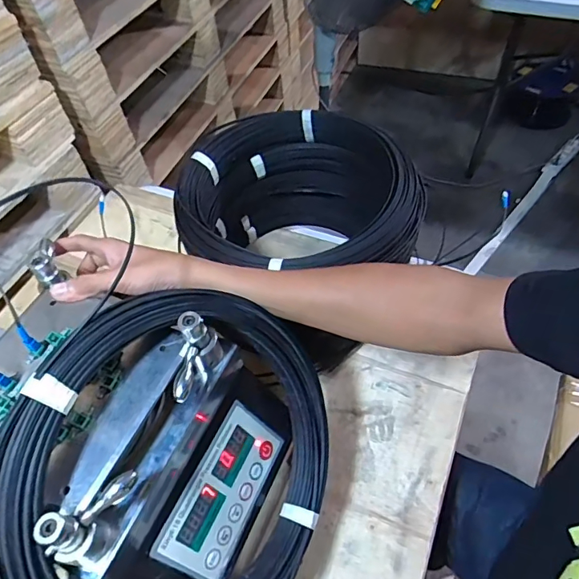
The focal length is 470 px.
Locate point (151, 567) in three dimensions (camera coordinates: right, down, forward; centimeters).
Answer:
(-12.1, 24.4, 41.0)

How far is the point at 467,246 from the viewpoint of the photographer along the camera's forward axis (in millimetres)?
1827

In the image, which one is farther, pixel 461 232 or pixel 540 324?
pixel 461 232

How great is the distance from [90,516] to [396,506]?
0.38 metres

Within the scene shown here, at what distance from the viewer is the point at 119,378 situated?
40.0cm

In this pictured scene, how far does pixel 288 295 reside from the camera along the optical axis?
450 mm

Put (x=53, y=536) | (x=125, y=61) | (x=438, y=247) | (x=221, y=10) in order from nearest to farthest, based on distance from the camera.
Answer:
(x=53, y=536) → (x=125, y=61) → (x=221, y=10) → (x=438, y=247)

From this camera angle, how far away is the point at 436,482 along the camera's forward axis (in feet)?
1.94

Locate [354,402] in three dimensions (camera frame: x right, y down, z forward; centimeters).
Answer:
(9.3, 16.1, 66.2)

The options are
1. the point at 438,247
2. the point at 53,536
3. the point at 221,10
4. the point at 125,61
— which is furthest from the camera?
the point at 438,247

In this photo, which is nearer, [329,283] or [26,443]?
[26,443]

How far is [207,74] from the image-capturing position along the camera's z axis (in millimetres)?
1344

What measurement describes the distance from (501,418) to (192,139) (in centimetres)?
121.3

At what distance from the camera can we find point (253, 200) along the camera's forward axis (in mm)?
773

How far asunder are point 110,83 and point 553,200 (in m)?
1.74

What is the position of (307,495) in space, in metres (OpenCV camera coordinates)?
(0.019, 0.218, 0.495)

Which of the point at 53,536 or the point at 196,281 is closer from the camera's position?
the point at 53,536

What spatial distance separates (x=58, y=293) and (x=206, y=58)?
1.08m

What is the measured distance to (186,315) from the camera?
0.40 meters

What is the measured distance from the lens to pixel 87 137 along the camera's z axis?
1036mm

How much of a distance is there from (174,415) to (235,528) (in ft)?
0.47

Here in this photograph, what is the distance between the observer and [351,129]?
0.67m

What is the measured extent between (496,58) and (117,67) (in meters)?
2.19
